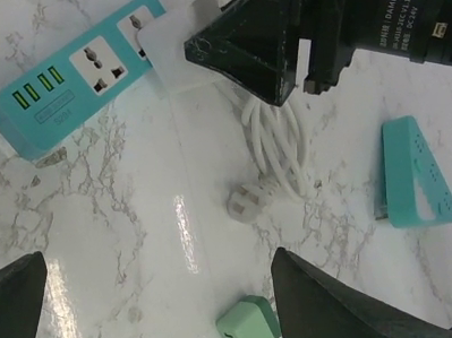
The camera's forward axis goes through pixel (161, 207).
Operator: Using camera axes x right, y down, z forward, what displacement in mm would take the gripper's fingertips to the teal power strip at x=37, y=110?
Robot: (-80, -83, 143)
